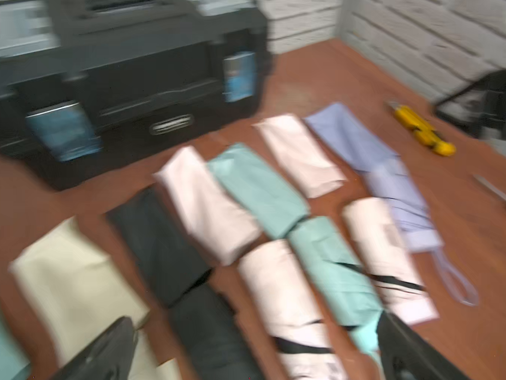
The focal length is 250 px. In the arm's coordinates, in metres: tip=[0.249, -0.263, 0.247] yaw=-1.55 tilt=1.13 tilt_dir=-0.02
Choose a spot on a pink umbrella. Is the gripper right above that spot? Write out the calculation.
Pink umbrella: at (292, 318)
Where the gripper would land: (241, 364)
Gap right in the image: about 0.055 m
Gap up in the image: about 0.039 m
Image right, in the arm's axes = (cos(yaw), sin(yaw)) = (cos(-1.55), sin(-1.55)) = (0.021, -1.000)
Image up, in the arm's axes = (-sin(yaw), cos(yaw)) = (1.000, 0.021)
Move = gap right * image right + gap up * image up = 0.055 * (0.021, -1.000) + 0.039 * (1.000, 0.021) = (0.040, -0.054) m
Goal = tip + move = (0.249, -0.263) + (0.040, -0.054) = (0.289, -0.317) m
Distance to move = sqrt(0.040^2 + (-0.054)^2) = 0.067 m
Lined up (within 0.02 m)? 0.067 >= 0.02, so no
